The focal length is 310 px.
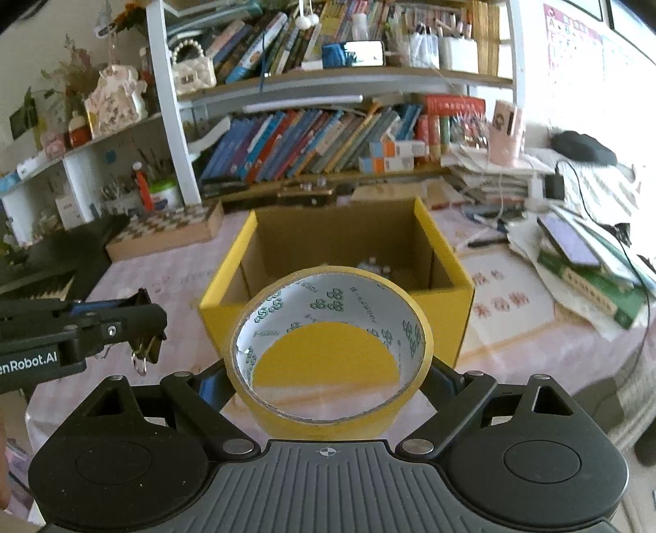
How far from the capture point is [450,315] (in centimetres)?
25.4

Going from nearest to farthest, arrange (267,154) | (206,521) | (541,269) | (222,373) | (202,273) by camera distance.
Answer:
(206,521) → (222,373) → (541,269) → (202,273) → (267,154)

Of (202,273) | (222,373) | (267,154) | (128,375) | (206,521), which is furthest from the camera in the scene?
(267,154)

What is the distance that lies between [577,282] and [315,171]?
0.70 meters

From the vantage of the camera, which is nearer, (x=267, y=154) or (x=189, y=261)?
(x=189, y=261)

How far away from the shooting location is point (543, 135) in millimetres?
1013

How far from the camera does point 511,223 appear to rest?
1.834 feet

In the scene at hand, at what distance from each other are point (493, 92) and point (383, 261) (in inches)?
36.77

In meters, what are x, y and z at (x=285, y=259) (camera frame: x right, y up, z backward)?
(-0.066, 0.038, -0.466)

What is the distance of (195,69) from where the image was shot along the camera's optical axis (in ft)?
1.80

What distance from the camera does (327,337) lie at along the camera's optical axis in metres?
0.27

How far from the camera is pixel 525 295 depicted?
0.39 metres

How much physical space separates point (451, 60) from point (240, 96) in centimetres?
60.6

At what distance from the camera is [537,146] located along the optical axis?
1.04 meters

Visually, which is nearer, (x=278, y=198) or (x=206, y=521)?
(x=206, y=521)

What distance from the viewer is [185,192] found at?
70.6cm

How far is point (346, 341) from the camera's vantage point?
0.27m

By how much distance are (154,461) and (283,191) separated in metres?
0.69

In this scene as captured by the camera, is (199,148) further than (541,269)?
Yes

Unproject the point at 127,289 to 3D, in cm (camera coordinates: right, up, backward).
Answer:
(-40.0, -1.1, -51.5)

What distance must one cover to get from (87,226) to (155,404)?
933mm

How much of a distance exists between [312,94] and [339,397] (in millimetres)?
801

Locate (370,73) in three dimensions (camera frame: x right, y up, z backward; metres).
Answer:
(0.103, 0.522, -0.627)
